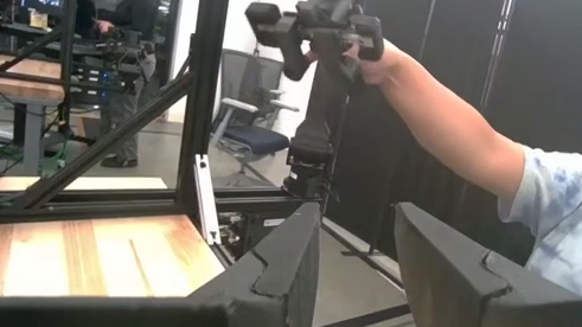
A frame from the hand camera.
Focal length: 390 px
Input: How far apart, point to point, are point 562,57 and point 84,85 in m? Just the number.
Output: 2.23
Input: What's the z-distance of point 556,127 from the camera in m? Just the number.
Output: 1.51
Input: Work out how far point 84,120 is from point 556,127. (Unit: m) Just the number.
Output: 3.14
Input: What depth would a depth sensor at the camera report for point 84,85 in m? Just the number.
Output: 2.01
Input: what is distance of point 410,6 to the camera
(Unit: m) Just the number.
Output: 2.15
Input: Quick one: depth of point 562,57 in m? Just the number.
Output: 1.48
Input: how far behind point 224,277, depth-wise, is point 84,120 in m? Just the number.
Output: 3.03
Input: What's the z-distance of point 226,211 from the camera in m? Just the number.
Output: 0.71
